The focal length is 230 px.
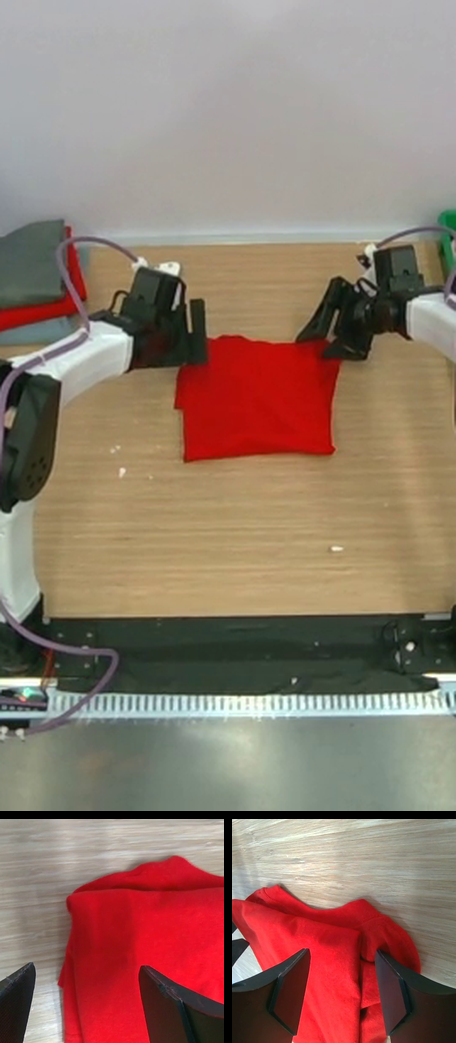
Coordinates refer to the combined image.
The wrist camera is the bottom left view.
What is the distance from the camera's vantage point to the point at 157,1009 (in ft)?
0.364

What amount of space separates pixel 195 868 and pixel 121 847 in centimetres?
6.5

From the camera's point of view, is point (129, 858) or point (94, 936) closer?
point (94, 936)

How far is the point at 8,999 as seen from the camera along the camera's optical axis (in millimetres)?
94

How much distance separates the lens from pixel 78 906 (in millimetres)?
153

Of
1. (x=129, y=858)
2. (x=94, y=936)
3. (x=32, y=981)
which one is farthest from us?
(x=129, y=858)

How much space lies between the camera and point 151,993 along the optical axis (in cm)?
11.9

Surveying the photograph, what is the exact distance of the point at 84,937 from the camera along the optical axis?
0.516 feet

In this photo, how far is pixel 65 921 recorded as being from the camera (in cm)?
17.2

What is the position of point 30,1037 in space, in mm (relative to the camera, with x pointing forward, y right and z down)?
(177, -66, 87)

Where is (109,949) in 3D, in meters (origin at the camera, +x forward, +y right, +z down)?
(0.162, -0.002, 0.013)

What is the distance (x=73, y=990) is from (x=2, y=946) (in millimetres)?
62

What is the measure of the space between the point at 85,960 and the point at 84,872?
65 millimetres

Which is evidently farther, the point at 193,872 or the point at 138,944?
the point at 193,872

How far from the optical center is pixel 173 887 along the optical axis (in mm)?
188

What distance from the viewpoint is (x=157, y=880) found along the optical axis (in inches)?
7.13

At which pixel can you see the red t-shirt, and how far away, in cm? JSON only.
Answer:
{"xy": [186, 951], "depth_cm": 17.5}

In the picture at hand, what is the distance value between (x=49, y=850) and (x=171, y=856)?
0.097 meters
